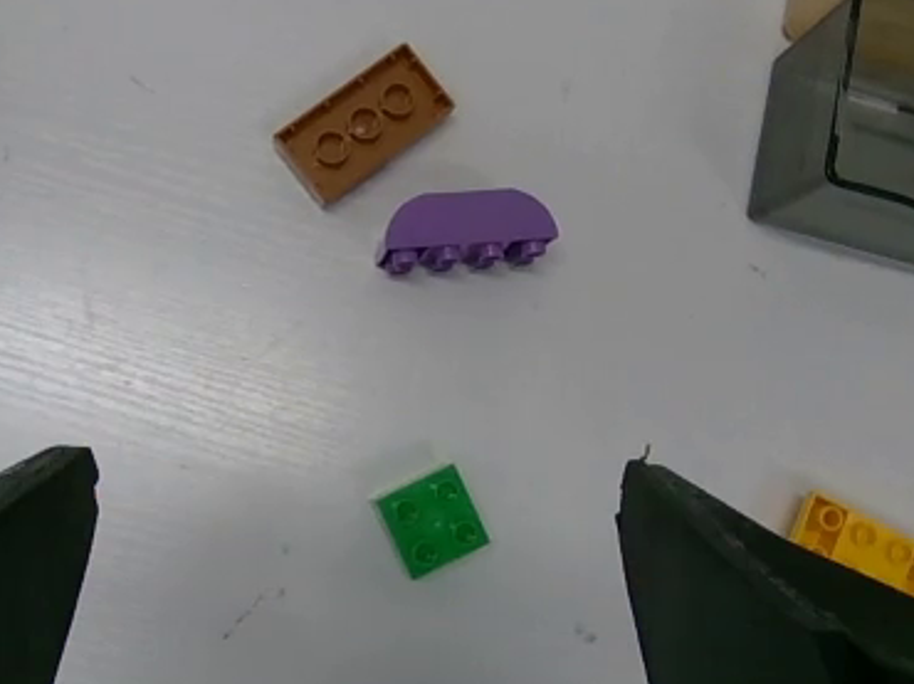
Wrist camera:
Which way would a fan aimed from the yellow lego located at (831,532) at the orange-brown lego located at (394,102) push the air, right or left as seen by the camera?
left
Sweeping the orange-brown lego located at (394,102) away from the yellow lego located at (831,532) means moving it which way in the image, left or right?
left
